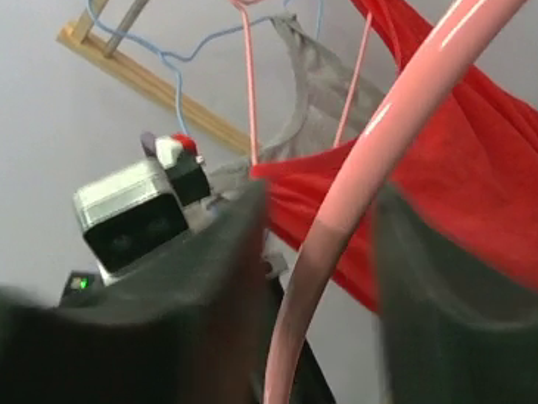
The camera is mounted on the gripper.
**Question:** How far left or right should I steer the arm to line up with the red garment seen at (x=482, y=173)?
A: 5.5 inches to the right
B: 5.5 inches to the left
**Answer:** A

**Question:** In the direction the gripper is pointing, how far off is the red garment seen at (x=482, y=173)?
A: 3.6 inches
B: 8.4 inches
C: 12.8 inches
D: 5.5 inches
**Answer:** B

